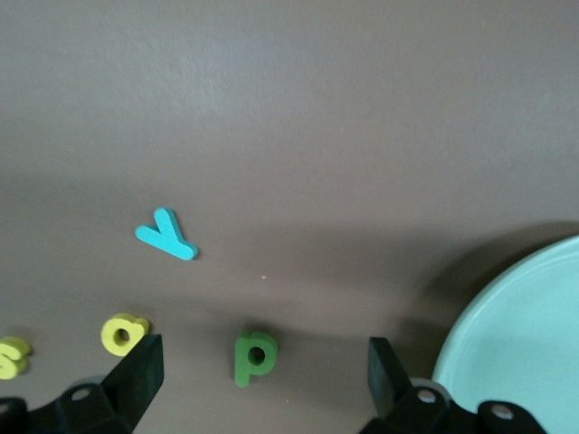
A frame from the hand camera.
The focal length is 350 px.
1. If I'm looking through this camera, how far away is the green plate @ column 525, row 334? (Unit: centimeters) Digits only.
19
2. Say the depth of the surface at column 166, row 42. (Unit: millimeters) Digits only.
190
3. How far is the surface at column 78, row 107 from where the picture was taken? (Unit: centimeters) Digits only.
20
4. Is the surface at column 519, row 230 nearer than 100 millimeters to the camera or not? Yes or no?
No
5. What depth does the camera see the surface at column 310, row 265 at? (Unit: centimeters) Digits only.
20
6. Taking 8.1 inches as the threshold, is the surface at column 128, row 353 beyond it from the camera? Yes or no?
No
